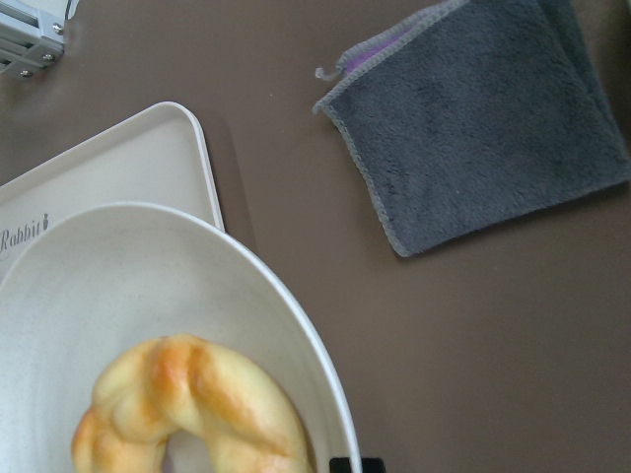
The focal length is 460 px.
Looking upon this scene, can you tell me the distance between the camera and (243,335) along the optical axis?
0.184 meters

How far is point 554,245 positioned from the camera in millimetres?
235

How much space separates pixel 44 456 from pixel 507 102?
283 millimetres

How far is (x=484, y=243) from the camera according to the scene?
0.819 feet

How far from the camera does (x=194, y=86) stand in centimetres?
33.9

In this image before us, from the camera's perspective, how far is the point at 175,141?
345 mm

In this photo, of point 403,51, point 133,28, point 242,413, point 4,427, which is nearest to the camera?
point 242,413

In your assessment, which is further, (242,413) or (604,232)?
(604,232)

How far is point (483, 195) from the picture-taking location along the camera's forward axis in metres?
0.243

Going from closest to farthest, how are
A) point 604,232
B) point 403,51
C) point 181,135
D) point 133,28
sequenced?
point 604,232, point 403,51, point 181,135, point 133,28

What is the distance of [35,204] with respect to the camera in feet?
1.360

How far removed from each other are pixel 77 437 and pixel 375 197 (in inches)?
7.46

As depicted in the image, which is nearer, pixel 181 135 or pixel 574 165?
pixel 574 165

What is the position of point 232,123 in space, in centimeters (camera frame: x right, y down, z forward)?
(-6.0, -7.9, 32.4)

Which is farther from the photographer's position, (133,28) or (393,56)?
(133,28)

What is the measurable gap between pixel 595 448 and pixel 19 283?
0.930ft

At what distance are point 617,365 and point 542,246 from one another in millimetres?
67

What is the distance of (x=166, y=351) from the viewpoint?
0.590 ft

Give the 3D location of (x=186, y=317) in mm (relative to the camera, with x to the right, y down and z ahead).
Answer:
(-56, 36, 197)

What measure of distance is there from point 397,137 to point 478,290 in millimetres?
97

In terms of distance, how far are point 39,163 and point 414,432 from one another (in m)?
0.390

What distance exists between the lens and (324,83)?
29.2 centimetres

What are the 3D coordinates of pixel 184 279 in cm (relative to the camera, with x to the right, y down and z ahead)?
(-5.5, 1.9, 19.2)
